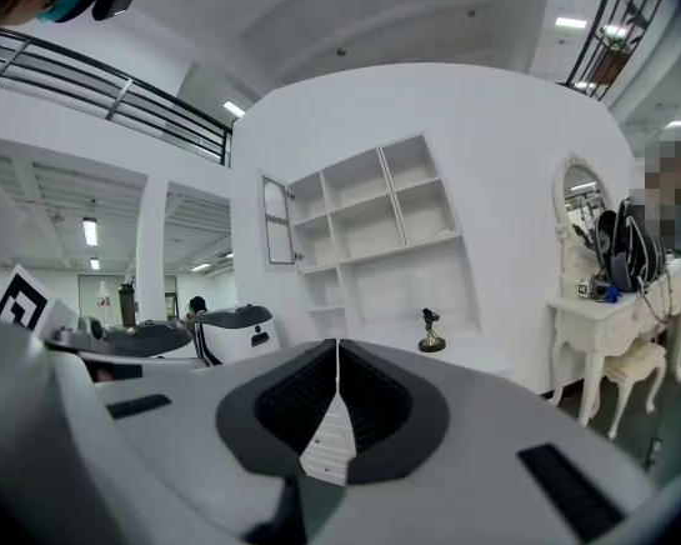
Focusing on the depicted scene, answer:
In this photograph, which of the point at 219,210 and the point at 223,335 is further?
the point at 219,210

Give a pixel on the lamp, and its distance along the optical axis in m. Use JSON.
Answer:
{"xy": [431, 330], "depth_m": 0.870}

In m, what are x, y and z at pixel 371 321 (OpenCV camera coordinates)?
(0.220, 0.350, 1.315)

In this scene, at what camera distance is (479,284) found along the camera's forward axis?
1.005 metres

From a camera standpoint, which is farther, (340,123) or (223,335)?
(340,123)

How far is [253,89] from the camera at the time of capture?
305.9 cm

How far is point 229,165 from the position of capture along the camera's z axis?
225.9 cm

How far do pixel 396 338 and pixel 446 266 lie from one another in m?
0.547

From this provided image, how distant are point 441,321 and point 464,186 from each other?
872 mm

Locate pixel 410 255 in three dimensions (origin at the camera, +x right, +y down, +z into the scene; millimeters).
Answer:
(461, -107, 1199)

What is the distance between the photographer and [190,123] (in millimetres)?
1829

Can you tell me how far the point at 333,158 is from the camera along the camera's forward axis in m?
1.381

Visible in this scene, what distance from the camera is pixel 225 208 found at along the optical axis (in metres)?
2.504

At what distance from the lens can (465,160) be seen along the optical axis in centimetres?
98.3

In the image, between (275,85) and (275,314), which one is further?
(275,85)

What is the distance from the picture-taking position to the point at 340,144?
4.437 ft

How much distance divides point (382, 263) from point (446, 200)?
0.569 metres

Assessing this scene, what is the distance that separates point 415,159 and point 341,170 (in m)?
0.530
